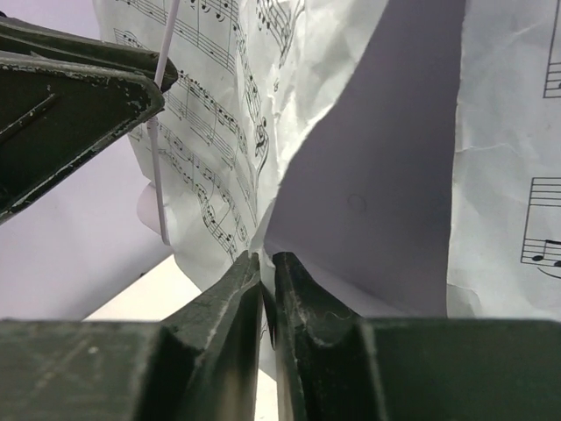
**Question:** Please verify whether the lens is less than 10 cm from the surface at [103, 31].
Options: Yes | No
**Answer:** No

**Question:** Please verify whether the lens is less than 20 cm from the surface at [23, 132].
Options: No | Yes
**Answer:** Yes

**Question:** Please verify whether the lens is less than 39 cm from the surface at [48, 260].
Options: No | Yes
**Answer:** No

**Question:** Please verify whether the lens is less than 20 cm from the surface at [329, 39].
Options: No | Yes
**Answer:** Yes

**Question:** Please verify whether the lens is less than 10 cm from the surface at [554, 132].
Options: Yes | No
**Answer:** Yes

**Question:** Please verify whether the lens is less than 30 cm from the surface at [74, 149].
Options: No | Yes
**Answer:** Yes

